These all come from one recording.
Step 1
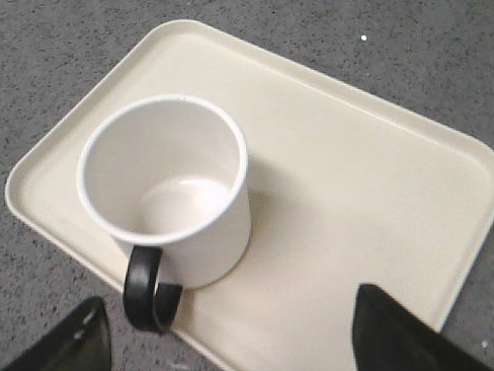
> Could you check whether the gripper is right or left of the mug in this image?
Right
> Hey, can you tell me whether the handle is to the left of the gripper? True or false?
True
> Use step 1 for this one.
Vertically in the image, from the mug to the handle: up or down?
Down
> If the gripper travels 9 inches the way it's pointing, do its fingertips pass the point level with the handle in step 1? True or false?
True
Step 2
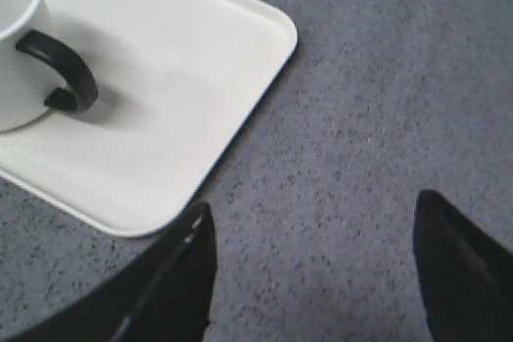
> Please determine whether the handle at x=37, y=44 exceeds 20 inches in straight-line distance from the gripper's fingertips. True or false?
False
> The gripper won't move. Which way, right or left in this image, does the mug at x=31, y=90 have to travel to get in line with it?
Right
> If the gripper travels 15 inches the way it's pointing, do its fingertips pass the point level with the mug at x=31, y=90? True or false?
True
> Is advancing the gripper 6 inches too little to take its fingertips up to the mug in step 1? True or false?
True
